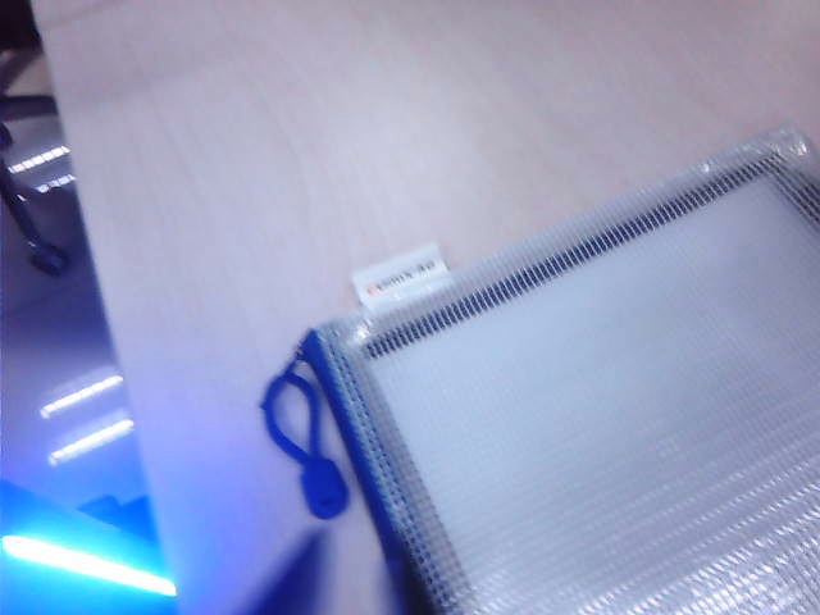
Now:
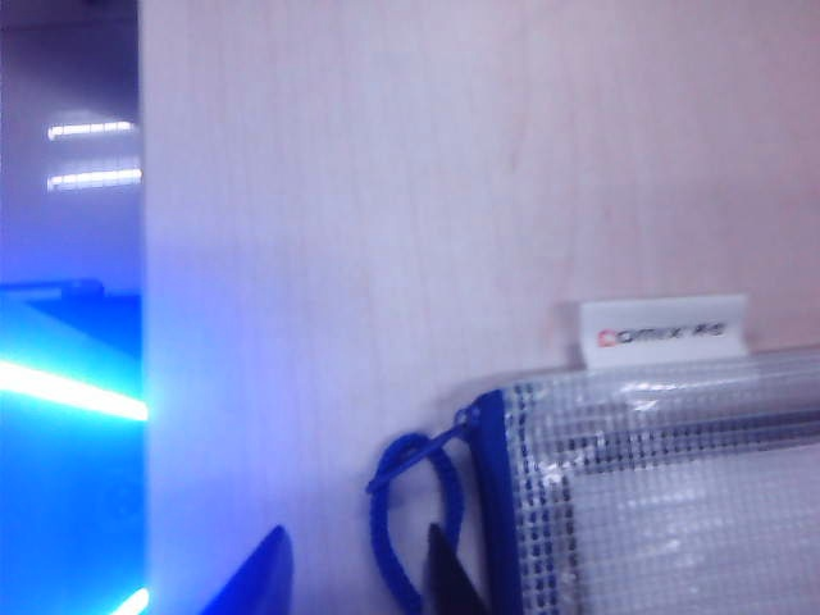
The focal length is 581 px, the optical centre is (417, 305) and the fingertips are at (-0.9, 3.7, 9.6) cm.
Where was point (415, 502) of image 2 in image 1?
[292, 411]
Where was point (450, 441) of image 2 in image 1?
[296, 365]
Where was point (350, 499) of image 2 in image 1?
[255, 420]
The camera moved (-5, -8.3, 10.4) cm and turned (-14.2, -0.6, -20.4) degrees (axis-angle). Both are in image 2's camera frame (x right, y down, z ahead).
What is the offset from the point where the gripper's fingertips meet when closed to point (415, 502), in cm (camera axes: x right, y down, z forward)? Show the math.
In image 1: (292, 411)
Lens distortion: small
Without the rotation = (292, 411) rotated by (14.2, 0.6, 20.4) degrees = (295, 220)
Disparity in y = 220 - 502 = -282 px
Pixels from centre = 220 - 305 = -85 px
Depth = (focal length · move down - pixels from centre · move ahead) / disparity = (581 · (-8.3) - (-85) · 10.4) / (-282) = (-4822.3 - (-884)) / (-282) = -3938.3 / (-282) = 14.0 cm
Right of the camera = (x - centre x) · depth / focal length = (415 - 417) · 14.0 / 581 = 0.0 cm
Down from the camera = (y - centre y) · depth / focal length = (502 - 305) · 14.0 / 581 = 4.7 cm
Offset = (right, down, depth) - fingertips = (0.0, 4.7, 14.0) - (-0.9, 3.7, 9.6) = (0.9, 1.0, 4.4) cm
Would the fingertips close on that exact spot? no
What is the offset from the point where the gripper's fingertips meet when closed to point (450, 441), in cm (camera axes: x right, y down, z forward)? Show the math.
In image 1: (296, 365)
Lens distortion: small
Without the rotation = (296, 365) rotated by (14.2, 0.6, 20.4) degrees = (313, 178)
Disparity in y = 178 - 441 = -263 px
Pixels from centre = 178 - 305 = -127 px
Depth = (focal length · move down - pixels from centre · move ahead) / disparity = (581 · (-8.3) - (-127) · 10.4) / (-263) = (-4822.3 - (-1320.8)) / (-263) = -3501.5 / (-263) = 13.3 cm
Right of the camera = (x - centre x) · depth / focal length = (450 - 417) · 13.3 / 581 = 0.8 cm
Down from the camera = (y - centre y) · depth / focal length = (441 - 305) · 13.3 / 581 = 3.1 cm
Offset = (right, down, depth) - fingertips = (0.8, 3.1, 13.3) - (-0.9, 3.7, 9.6) = (1.7, -0.6, 3.7) cm
Would the fingertips close on that exact spot? no
